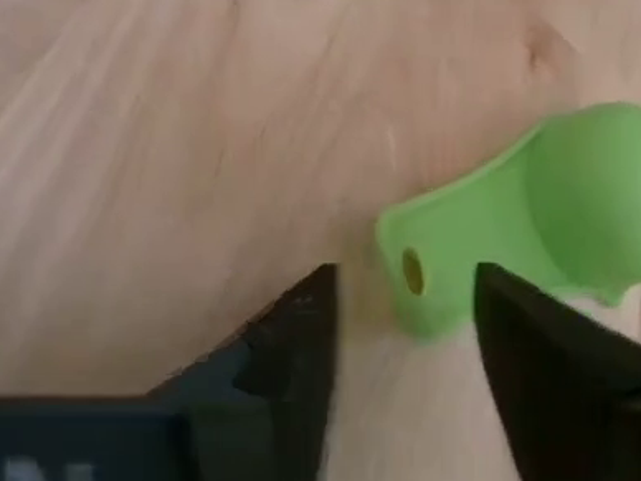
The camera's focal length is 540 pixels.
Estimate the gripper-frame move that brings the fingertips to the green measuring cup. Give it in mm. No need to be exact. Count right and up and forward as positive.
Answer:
+48, +4, +36
